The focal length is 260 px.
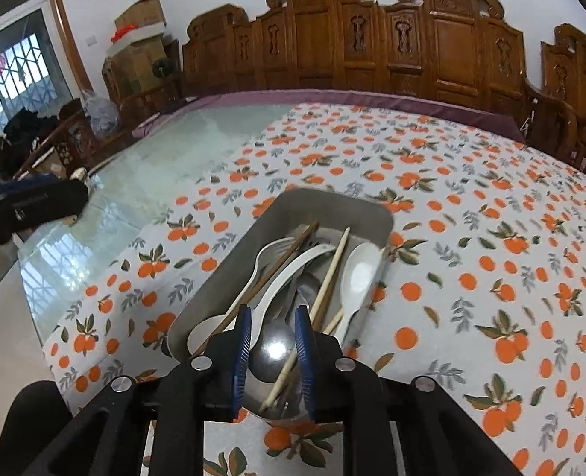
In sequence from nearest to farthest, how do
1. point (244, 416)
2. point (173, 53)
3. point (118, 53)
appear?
1. point (244, 416)
2. point (118, 53)
3. point (173, 53)

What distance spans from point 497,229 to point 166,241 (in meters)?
0.448

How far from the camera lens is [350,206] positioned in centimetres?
26.3

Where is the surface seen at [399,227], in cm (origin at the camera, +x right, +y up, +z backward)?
(12.4, 1.3, -29.1)

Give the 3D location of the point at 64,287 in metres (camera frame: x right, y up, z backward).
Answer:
(-0.370, -0.078, -0.303)

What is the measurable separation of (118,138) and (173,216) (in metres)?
1.623

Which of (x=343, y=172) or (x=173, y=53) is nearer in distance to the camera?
(x=343, y=172)

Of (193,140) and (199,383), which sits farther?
(193,140)

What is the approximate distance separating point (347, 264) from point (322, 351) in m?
0.155

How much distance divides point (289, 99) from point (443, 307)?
45.61 inches

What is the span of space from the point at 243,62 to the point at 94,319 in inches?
63.26

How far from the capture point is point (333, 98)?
1.033 metres

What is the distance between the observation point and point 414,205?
314 mm

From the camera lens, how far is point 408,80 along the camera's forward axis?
96.5cm

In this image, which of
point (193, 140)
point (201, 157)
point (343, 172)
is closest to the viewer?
point (343, 172)

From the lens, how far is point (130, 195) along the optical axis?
479 mm

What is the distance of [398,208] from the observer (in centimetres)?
31.5

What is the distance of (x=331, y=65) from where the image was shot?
1112mm

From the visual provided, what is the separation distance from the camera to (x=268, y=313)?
0.229 m

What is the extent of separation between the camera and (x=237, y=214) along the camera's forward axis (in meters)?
0.354

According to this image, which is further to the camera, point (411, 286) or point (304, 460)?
point (411, 286)

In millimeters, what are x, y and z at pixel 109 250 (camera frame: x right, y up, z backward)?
(-298, -17, -354)

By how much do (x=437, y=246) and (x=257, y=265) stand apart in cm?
19.9
